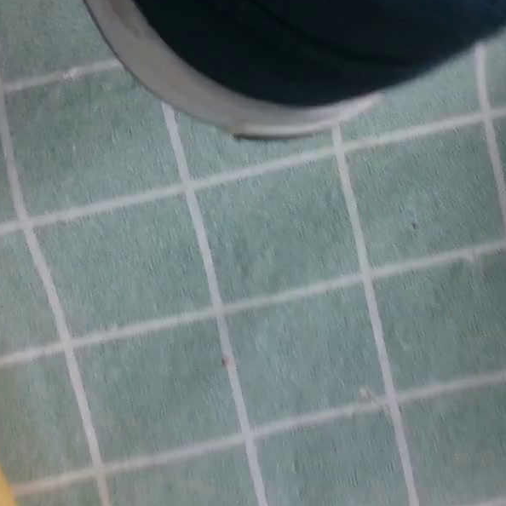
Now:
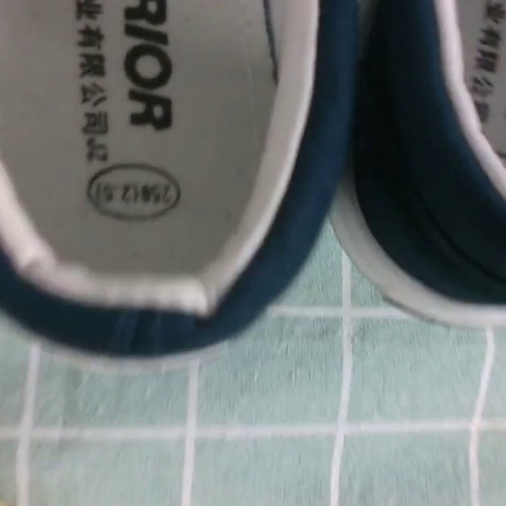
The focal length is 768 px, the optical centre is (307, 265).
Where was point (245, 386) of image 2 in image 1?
[69, 164]
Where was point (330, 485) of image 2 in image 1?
[191, 246]
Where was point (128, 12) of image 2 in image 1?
out of view
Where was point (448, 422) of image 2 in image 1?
[302, 153]
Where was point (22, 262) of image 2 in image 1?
out of view
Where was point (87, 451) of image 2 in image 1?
out of view
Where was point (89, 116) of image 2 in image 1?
out of view
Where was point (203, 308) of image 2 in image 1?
out of view
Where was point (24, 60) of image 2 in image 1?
out of view
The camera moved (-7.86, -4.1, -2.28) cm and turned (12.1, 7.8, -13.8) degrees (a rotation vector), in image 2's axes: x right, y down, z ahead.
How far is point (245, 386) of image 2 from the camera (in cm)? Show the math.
In image 1: (69, 164)
Lens distortion: small
Without the rotation = (69, 164) rotated by (-12.1, -7.8, 13.8) degrees = (-33, 256)
Parallax in x = -33 - 245 = -278 px
Pixels from centre = -33 - 307 = -340 px
Depth = (focal length × move right - pixels from centre × move ahead) / parallax = (768 × (-7.86) - (-340) × (-2.28)) / (-278) = (-6036.48 - 775.2) / (-278) = -6811.68 / (-278) = 24.5 cm
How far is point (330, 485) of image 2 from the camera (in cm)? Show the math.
In image 1: (191, 246)
Lens distortion: small
Without the rotation = (191, 246) rotated by (-12.1, -7.8, 13.8) degrees = (68, 369)
Parallax in x = 68 - 330 = -262 px
Pixels from centre = 68 - 307 = -239 px
Depth = (focal length × move right - pixels from centre × move ahead) / parallax = (768 × (-7.86) - (-239) × (-2.28)) / (-262) = (-6036.48 - 544.92) / (-262) = -6581.4 / (-262) = 25.1 cm
